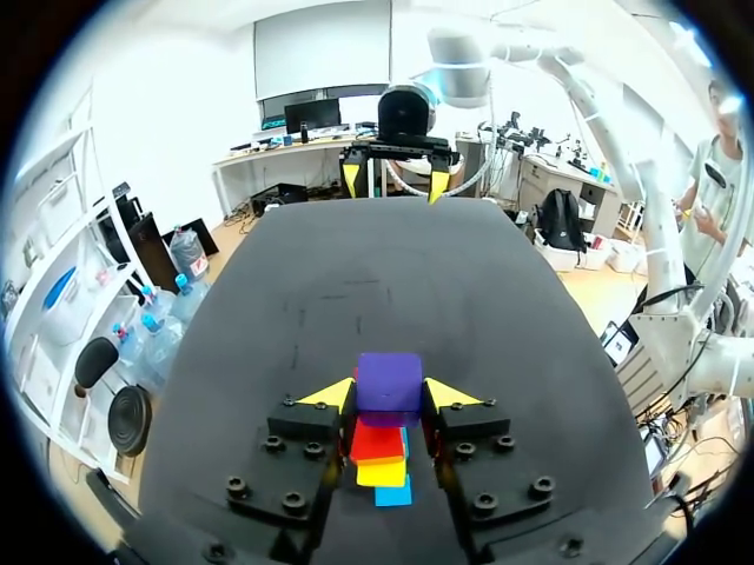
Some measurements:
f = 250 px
Is the breadth of the purple cube at (389,385) smaller than 0.05 metres? Write 1 for yes and 0 for no.
1
